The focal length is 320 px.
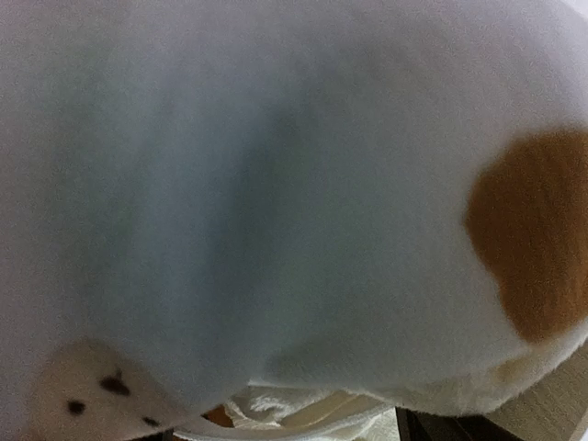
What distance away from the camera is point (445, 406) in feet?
0.208

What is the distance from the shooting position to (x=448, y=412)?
0.203ft
